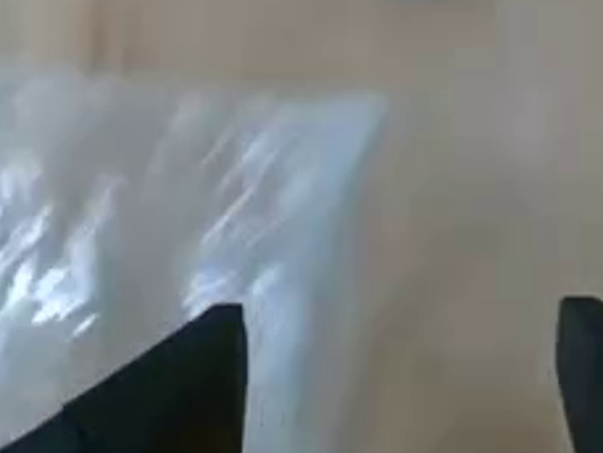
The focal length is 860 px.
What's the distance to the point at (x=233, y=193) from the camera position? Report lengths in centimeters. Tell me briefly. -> It's 20.2 cm away.
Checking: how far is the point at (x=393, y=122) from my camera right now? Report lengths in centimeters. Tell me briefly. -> 20.0 cm or so.
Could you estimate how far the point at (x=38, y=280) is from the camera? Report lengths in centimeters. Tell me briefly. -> Roughly 20.6 cm.
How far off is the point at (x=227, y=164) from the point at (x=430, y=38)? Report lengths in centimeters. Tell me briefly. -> It's about 5.7 cm.
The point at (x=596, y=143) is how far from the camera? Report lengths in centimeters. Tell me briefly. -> I'd estimate 19.0 cm.
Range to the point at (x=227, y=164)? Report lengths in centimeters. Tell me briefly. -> 20.4 cm or so.
